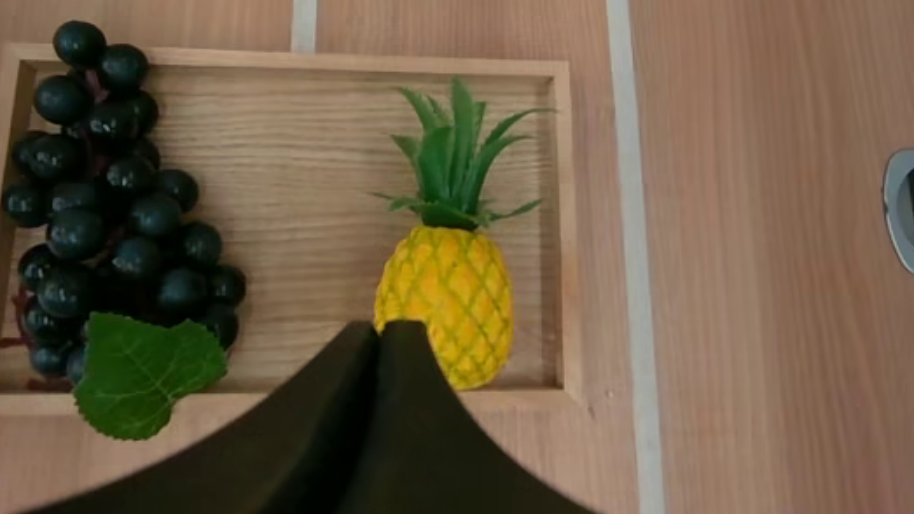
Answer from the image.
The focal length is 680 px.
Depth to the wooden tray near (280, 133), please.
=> 32.4 cm.
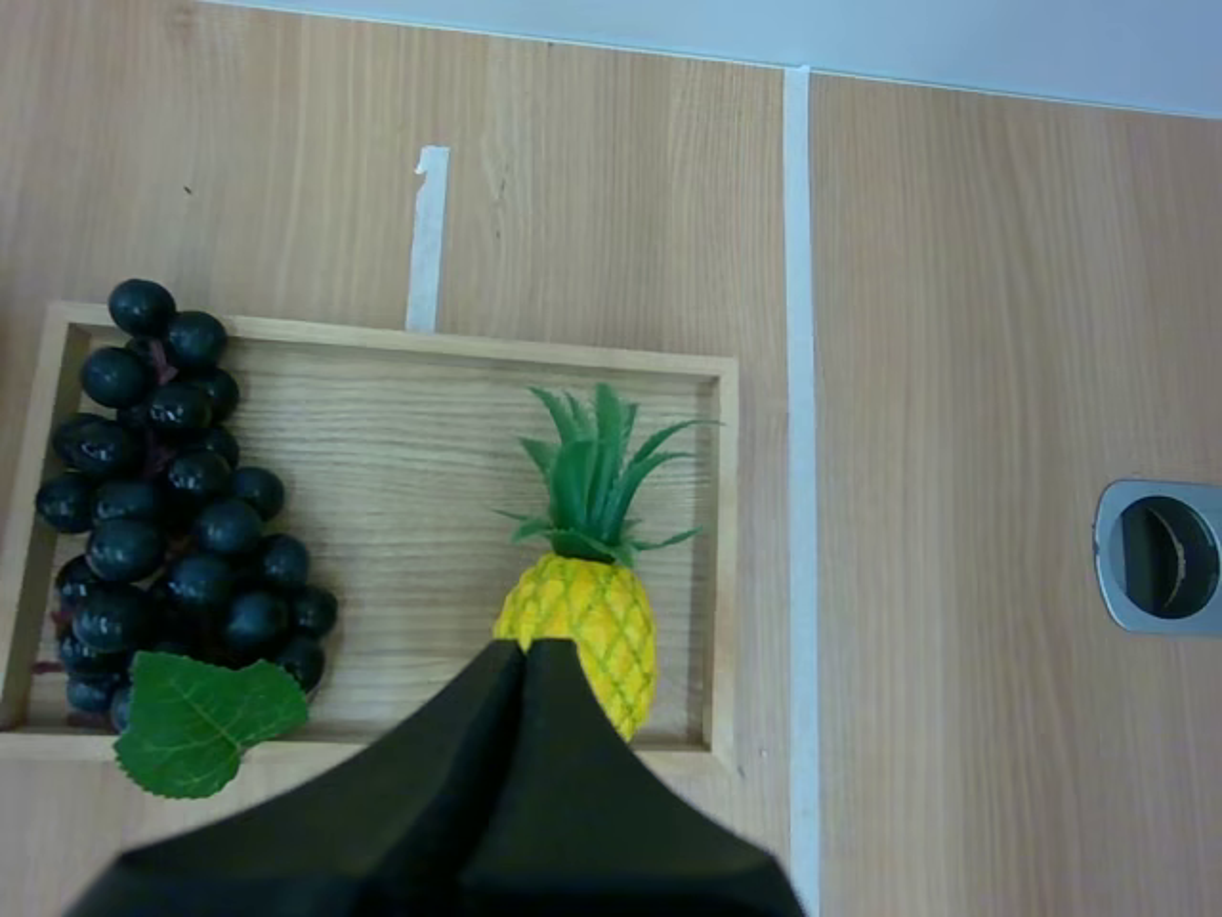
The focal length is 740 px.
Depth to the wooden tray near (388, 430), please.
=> 29.3 cm.
